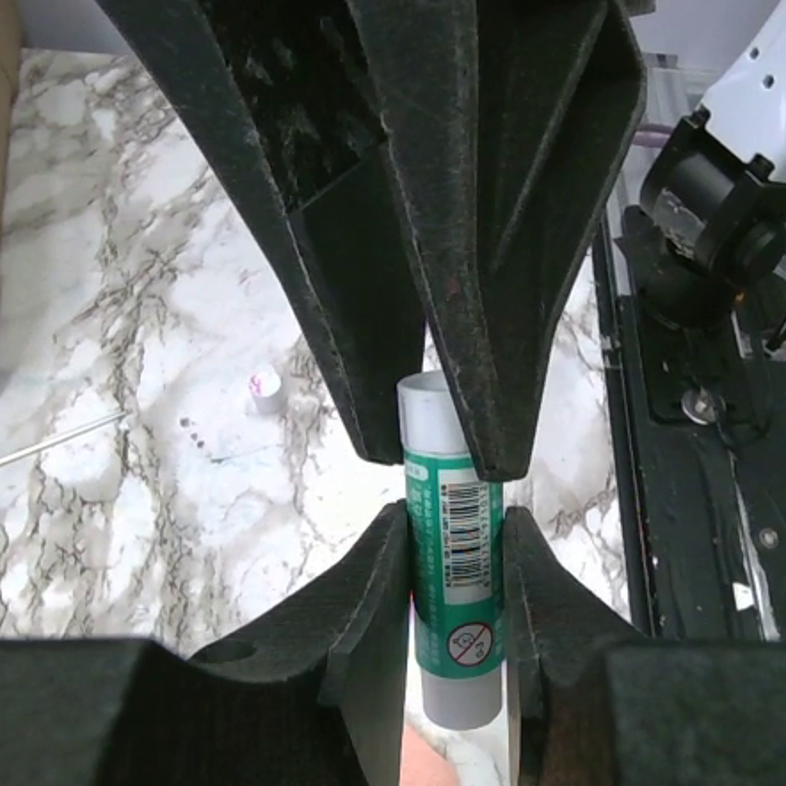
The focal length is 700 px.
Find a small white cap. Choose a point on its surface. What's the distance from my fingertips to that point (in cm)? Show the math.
Where the fingertips would meet: at (459, 524), depth ≈ 14.9 cm
Small white cap: at (265, 386), depth ≈ 43.4 cm
Forward = object depth − fingertip depth = 43.4 − 14.9 = 28.5 cm
Right of the fingertips ≈ -13.4 cm
Down from the fingertips ≈ -4.9 cm
Total distance = √(forward² + right² + down²) = √(28.5² + (-13.4)² + (-4.9)²) = 31.9 cm
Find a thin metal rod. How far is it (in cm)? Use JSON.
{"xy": [64, 436], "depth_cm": 42.7}
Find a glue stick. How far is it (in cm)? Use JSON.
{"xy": [456, 507], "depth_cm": 13.0}
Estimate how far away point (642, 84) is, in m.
0.128
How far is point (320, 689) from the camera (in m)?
0.070
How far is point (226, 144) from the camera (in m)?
0.103
